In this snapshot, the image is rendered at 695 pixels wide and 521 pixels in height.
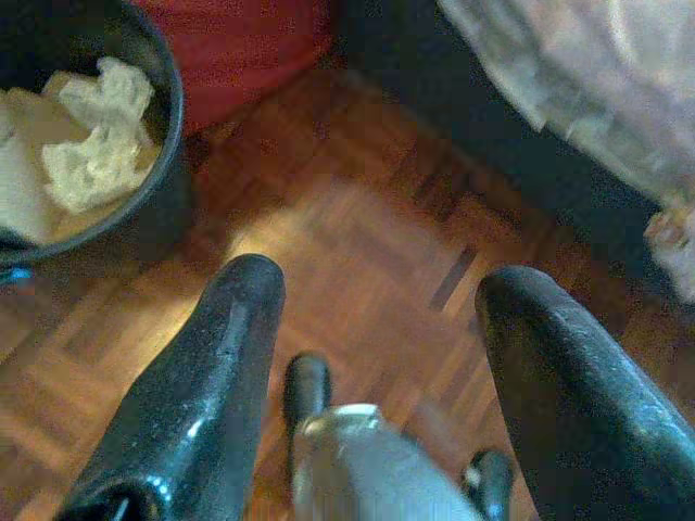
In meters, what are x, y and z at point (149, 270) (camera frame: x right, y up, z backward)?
(-0.293, -0.017, -0.649)

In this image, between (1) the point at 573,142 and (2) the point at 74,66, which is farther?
(1) the point at 573,142

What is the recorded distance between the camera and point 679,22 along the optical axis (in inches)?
17.08

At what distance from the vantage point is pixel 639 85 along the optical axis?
49.5 cm

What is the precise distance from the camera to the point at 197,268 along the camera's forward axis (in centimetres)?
66.4

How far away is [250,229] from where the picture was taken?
69.4 centimetres

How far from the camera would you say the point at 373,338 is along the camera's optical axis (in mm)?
692

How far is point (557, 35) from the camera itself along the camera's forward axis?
1.633 ft

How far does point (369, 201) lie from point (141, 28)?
40.8 cm

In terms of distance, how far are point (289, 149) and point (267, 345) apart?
26.99 inches

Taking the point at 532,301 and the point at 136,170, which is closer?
the point at 532,301

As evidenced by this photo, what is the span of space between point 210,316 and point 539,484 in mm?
62

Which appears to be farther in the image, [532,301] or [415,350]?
[415,350]

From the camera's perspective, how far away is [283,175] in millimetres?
723

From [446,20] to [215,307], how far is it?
23.36 inches

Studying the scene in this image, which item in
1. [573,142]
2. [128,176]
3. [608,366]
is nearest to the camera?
[608,366]

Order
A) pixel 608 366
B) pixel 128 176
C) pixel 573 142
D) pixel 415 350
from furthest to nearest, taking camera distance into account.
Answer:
1. pixel 415 350
2. pixel 573 142
3. pixel 128 176
4. pixel 608 366

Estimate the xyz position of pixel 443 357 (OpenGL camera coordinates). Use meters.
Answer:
(0.154, -0.158, -0.704)

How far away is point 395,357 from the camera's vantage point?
2.268 ft

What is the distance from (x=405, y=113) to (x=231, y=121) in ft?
1.00

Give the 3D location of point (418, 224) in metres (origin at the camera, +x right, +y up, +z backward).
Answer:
(0.120, 0.060, -0.746)

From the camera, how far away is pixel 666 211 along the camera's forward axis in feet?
1.99

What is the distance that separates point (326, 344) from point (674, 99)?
0.54 meters
